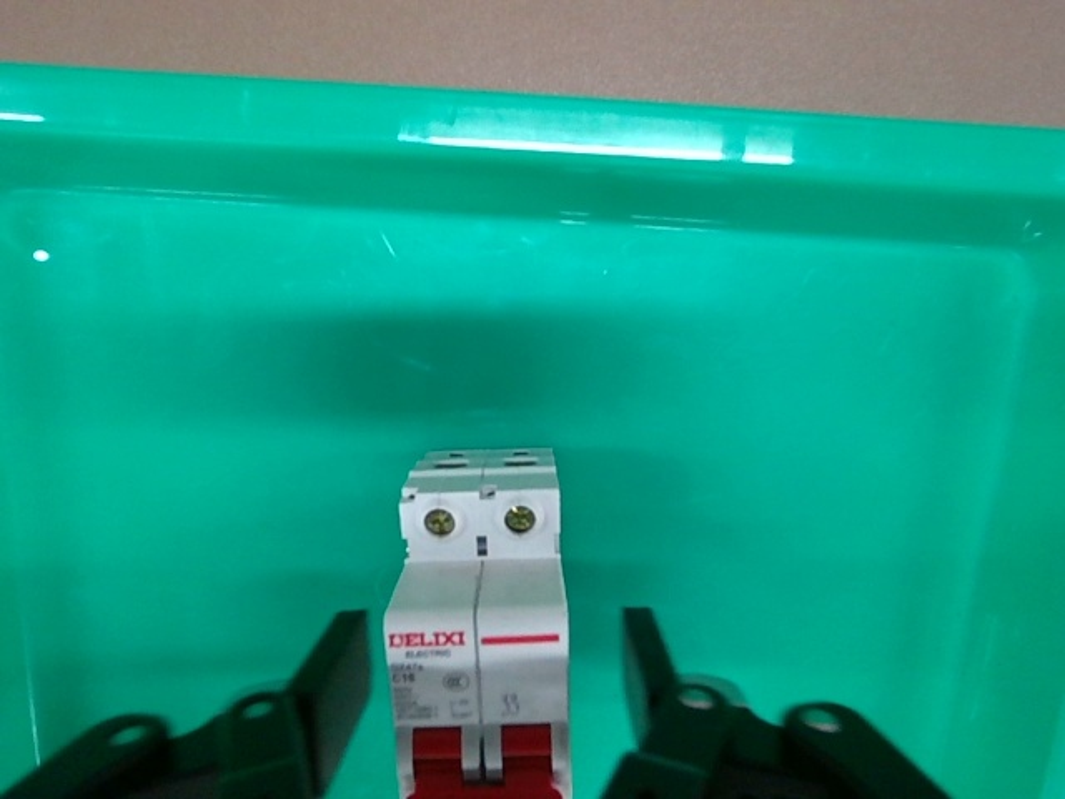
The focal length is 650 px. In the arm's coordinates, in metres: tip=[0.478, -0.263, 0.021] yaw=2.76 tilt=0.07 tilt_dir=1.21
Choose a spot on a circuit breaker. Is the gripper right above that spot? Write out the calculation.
Circuit breaker: pixel (480, 626)
Where the gripper would land: (494, 636)
Error right in the image ~ 0.000 m
Error up in the image ~ 0.024 m
Image right, in the arm's axes = (cos(yaw), sin(yaw)) = (cos(2.76), sin(2.76)) = (-0.928, 0.372)
Image up, in the arm's axes = (-sin(yaw), cos(yaw)) = (-0.372, -0.928)
Move = error right * image right + error up * image up = 0.000 * (-0.928, 0.372) + 0.024 * (-0.372, -0.928) = (-0.009, -0.022) m
New position = tip + move = (0.478, -0.263) + (-0.009, -0.022) = (0.469, -0.285) m
Distance to move = sqrt((-0.009)**2 + (-0.022)**2) = 0.024 m
Lined up (within 0.02 m)? 0.024 >= 0.02, so no
